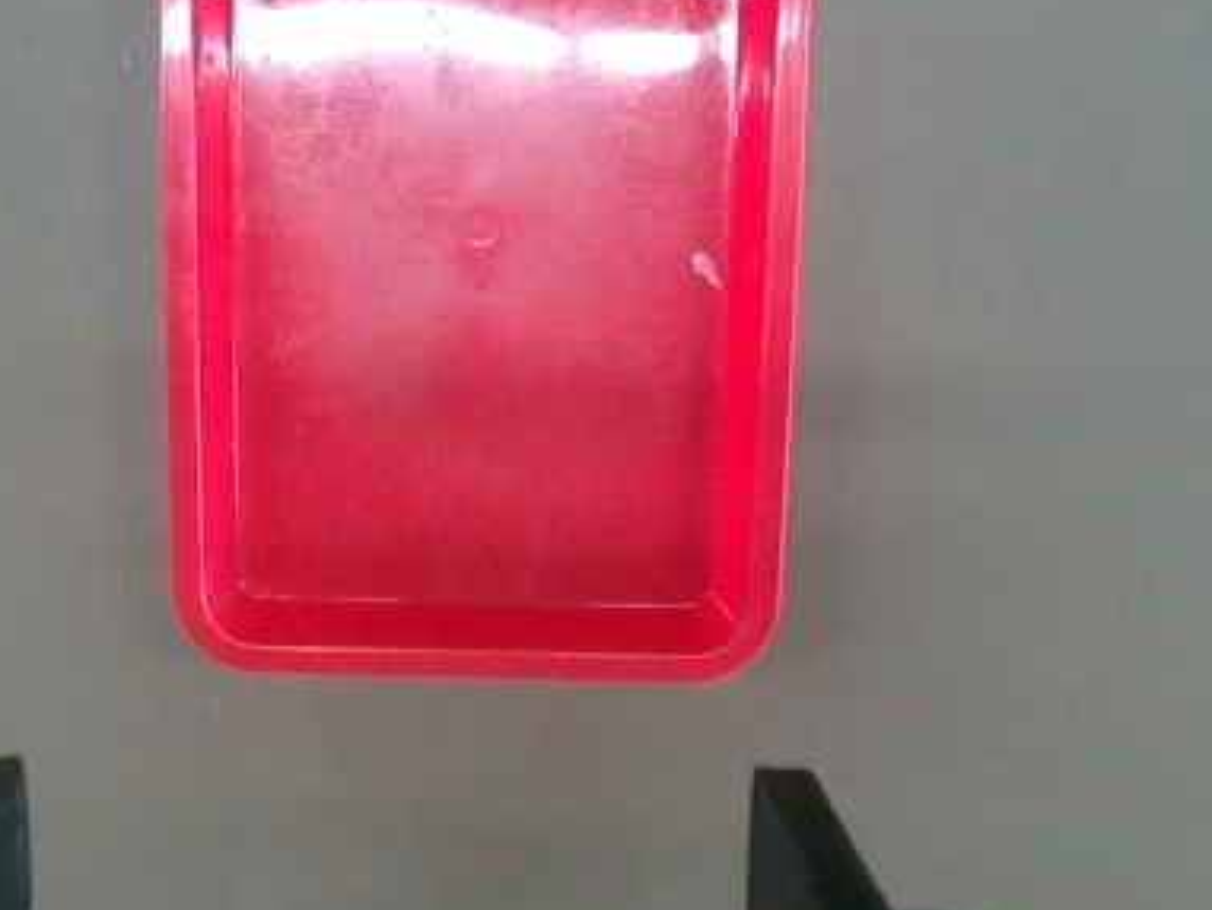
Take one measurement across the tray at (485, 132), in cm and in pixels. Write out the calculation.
Physical size ≈ 26.5 cm
Edge pixels: (167, 284), (796, 284)
Size in the image = 796 - 167 = 629 px
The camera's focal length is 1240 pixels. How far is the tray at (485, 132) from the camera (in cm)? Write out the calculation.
Depth = focal length · physical size / size in the image = 1240 · 26.5 / 629 = 52.2 cm
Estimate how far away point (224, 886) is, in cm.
58.9
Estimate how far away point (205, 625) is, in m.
0.538
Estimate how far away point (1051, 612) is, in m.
0.559
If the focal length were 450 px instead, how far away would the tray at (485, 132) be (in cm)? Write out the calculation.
Depth = focal length · physical size / size in the image = 450 · 26.5 / 629 = 19.0 cm
